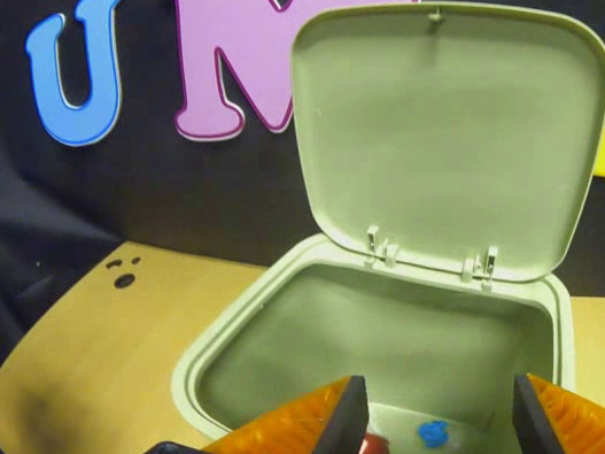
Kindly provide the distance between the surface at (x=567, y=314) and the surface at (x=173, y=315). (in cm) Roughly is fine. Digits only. 64
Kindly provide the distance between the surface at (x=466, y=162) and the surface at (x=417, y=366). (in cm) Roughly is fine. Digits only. 25
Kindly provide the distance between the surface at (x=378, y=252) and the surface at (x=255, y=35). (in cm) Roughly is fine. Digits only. 30
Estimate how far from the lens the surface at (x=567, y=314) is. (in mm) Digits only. 174
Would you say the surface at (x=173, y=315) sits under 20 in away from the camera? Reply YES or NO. NO
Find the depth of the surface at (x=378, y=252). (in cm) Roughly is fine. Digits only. 28
